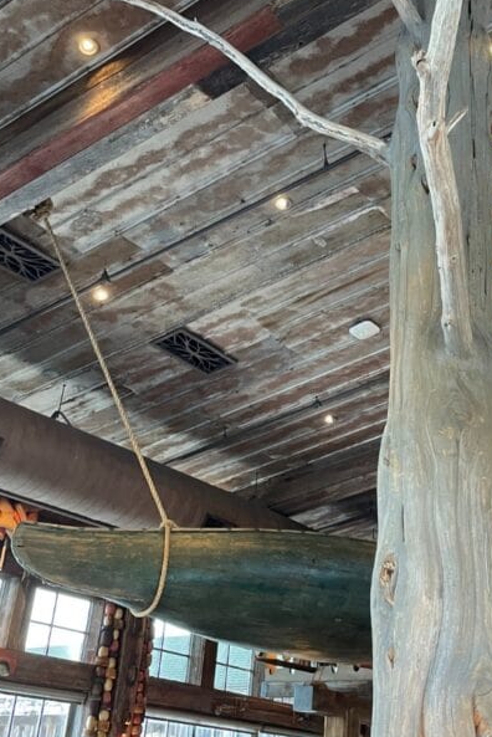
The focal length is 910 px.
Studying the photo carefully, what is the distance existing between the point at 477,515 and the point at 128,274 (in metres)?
3.25

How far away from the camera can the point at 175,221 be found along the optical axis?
4514mm

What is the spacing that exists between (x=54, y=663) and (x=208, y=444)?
2.38 meters

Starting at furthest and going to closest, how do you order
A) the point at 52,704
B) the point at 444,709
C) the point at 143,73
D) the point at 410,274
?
1. the point at 52,704
2. the point at 143,73
3. the point at 410,274
4. the point at 444,709

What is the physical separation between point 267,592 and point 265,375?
2.84m

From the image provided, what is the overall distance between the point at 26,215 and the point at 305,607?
2.41m

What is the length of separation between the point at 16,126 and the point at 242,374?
247 cm

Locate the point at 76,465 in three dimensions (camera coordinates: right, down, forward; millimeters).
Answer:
(-922, 524, 5104)

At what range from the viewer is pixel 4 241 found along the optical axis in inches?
183

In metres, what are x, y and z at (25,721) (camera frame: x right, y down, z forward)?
(-1.71, 2.75, 7.47)

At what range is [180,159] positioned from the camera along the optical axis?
417cm

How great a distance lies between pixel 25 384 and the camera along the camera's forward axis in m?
5.73

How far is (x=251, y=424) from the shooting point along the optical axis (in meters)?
6.45

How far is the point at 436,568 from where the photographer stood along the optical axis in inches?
73.6

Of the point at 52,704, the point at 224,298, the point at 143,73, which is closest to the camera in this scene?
the point at 143,73

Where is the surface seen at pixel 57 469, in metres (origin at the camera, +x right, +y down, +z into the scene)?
(-1.01, 0.54, 5.03)

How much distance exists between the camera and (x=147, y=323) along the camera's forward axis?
5272 mm

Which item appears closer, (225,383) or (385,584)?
(385,584)

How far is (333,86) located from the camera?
379 cm

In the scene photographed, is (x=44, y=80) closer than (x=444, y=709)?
No

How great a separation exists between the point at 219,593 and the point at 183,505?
2.62 m

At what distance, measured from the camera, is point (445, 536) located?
1.89 meters
